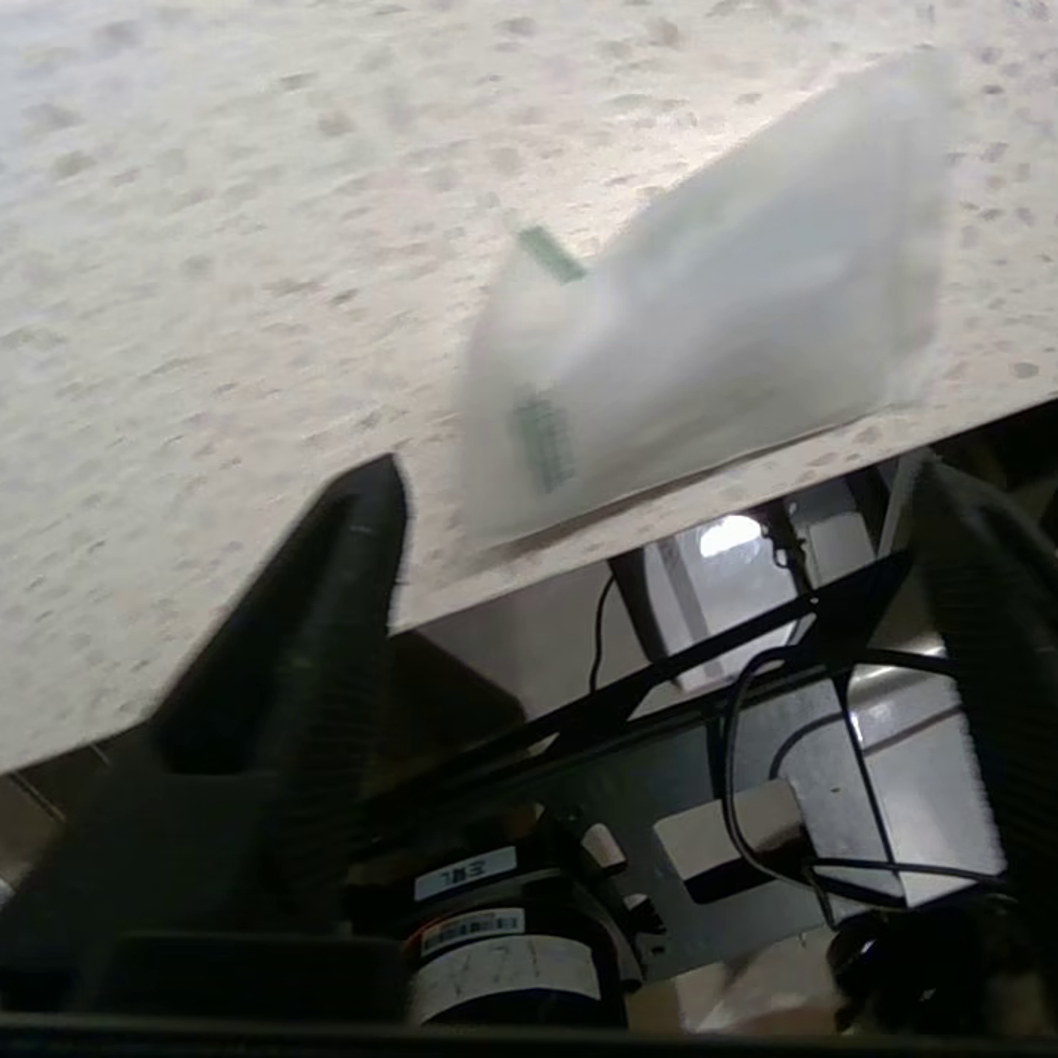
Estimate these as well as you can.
**Please, the length of the plainer packet? Report lengths in centimetres.**
9.5

**How much is the width of the plainer packet? Report lengths in centimetres.**
5.2

**How much distance separates the camera from the plainer packet? Report lengths in centimetres.**
17.2

